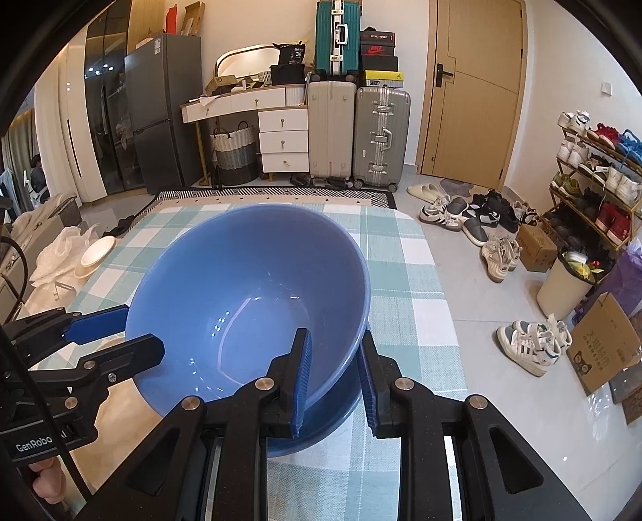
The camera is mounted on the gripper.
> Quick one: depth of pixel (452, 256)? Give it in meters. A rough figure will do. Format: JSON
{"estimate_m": 1.3}
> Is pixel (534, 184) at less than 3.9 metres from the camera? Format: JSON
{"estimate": true}
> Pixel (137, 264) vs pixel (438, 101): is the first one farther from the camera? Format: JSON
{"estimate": false}
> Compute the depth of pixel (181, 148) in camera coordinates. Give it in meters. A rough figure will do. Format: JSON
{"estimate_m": 1.7}
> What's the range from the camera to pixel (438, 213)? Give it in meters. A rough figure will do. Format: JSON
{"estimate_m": 1.5}
